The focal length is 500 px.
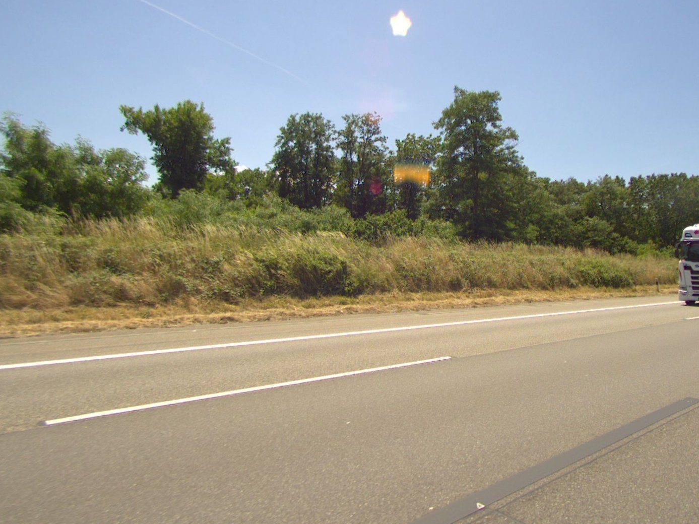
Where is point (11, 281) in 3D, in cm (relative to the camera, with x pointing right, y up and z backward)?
(-869, -50, -1330)

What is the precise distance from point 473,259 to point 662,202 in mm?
56960

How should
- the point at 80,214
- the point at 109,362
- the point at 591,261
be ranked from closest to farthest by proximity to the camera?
the point at 109,362, the point at 80,214, the point at 591,261

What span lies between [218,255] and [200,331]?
5.38 m

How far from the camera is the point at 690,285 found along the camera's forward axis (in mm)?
23421

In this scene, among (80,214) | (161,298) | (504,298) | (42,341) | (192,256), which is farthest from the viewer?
(80,214)

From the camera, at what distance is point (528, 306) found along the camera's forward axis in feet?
69.0

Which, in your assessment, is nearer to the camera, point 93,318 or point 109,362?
point 109,362

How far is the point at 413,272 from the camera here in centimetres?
2203

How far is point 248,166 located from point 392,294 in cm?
6405

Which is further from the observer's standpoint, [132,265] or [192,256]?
[192,256]

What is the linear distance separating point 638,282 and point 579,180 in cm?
4711

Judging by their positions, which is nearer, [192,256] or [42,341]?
[42,341]

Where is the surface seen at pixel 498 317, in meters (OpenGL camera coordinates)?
(4.75, -1.70, -15.66)

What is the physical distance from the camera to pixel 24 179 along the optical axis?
2048cm

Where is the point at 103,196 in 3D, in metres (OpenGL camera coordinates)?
(-11.52, 2.96, -24.14)

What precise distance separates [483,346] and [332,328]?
14.7 ft

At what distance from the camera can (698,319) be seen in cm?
1472

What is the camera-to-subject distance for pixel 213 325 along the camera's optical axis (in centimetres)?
1366

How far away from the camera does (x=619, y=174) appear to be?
73.3 m

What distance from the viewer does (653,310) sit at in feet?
60.2

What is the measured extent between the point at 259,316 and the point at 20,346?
6273 millimetres

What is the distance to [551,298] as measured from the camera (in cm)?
2493
